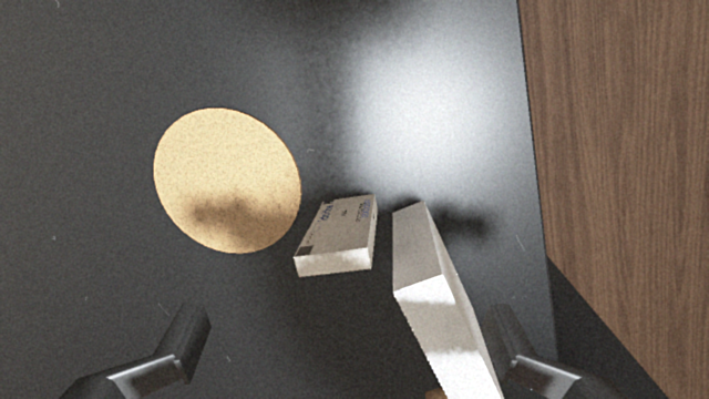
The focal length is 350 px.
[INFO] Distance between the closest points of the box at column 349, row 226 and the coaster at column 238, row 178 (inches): 0.6 inches
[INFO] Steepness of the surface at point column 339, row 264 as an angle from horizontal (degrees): 0°
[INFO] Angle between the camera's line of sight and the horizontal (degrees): 69°
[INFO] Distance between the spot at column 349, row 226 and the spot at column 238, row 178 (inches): 3.7 inches
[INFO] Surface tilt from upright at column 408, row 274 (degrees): 0°
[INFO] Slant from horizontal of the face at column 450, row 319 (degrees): 0°
